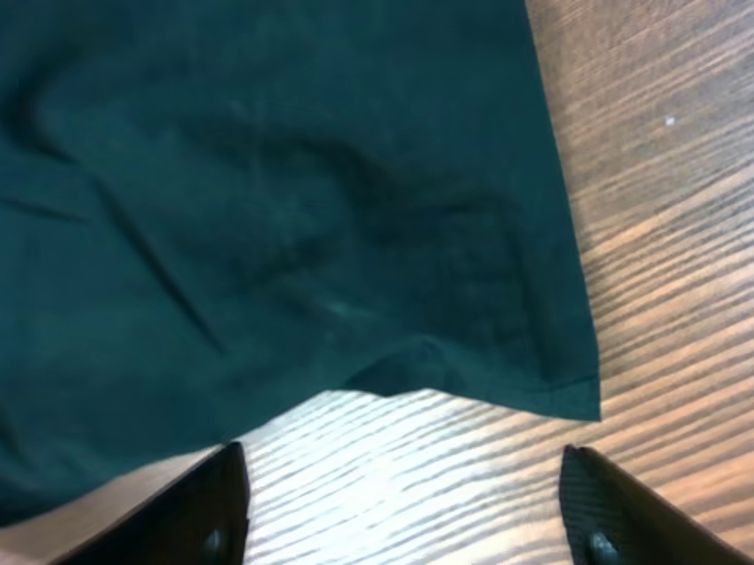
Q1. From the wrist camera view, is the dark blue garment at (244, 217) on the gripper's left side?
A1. yes

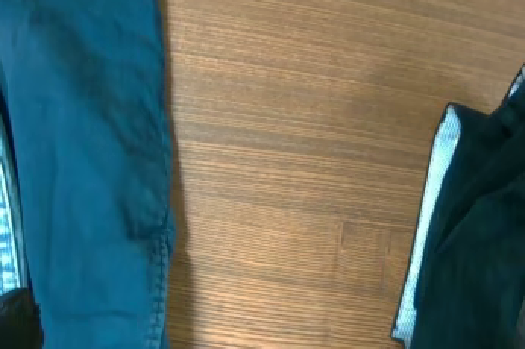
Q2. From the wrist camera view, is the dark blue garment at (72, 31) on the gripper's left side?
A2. yes

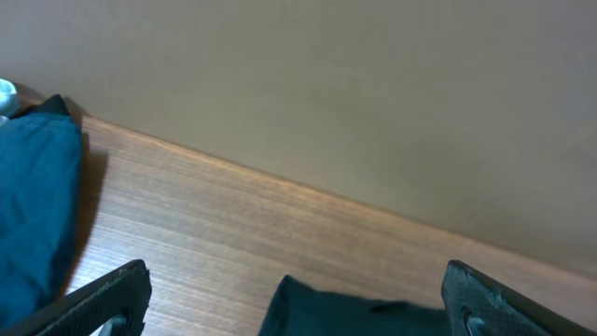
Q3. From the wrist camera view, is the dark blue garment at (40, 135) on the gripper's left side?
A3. yes

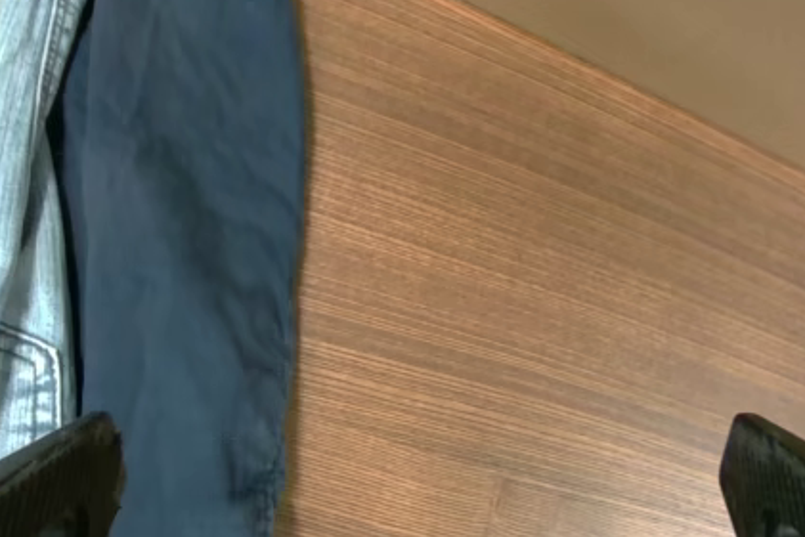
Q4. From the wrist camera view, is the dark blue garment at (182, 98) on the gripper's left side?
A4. yes

